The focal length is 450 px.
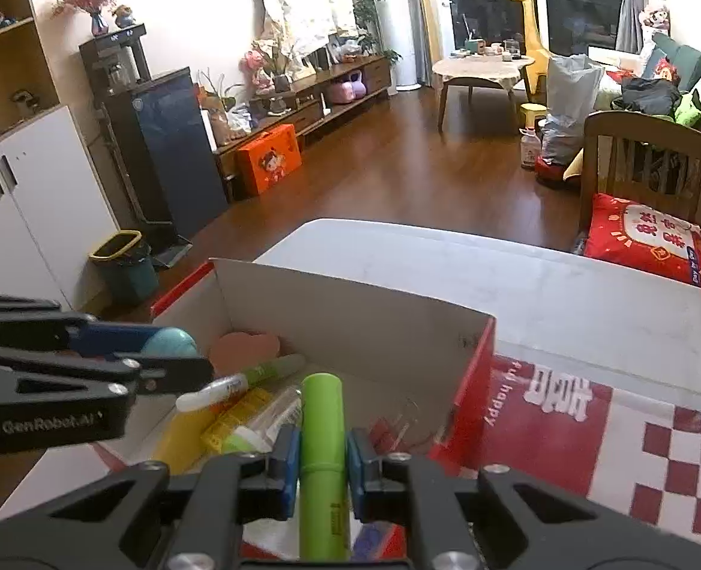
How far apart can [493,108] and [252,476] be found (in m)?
4.050

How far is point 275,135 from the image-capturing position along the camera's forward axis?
2672 millimetres

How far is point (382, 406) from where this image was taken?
1.248 ft

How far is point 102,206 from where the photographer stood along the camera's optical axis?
1.860m

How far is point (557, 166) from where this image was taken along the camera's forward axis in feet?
7.320

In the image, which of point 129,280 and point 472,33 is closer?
point 129,280

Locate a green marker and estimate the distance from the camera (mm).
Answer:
[245,381], 371 mm

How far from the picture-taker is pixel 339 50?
3.648m

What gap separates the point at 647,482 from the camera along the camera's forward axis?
0.275 m

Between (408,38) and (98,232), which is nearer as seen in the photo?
(98,232)

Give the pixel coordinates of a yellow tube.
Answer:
(185, 438)

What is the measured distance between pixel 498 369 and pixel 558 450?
10.2 cm

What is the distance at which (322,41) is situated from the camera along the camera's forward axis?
3421 mm

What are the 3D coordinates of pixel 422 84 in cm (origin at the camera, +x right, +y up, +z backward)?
(79.2, 216.9, -447.1)

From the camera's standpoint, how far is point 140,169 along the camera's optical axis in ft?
6.744

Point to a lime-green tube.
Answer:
(324, 450)

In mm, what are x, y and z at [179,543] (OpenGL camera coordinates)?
(-26, -38, -55)

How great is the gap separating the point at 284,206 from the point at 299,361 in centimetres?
213.2

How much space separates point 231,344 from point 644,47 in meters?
4.441

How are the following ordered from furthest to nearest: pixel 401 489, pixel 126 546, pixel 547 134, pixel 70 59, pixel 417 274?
pixel 547 134, pixel 70 59, pixel 417 274, pixel 401 489, pixel 126 546
